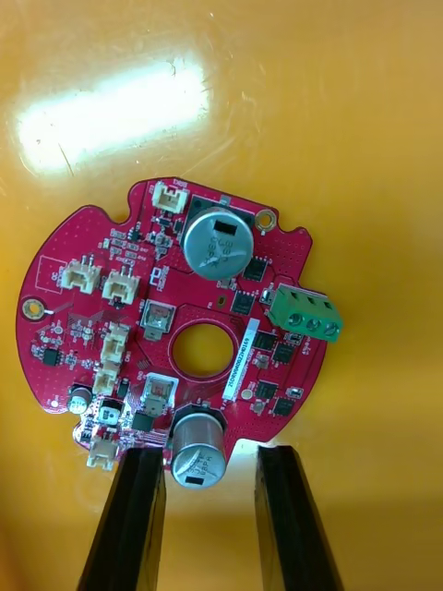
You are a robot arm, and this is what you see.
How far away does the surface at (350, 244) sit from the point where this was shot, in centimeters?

approximately 10.5cm

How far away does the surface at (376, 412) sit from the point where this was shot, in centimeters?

approximately 11.8cm

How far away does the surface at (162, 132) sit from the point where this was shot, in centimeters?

approximately 10.2cm

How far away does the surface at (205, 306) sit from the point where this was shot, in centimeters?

approximately 10.6cm

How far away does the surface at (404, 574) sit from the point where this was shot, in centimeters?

approximately 13.2cm

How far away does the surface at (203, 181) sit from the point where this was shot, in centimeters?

approximately 10.4cm

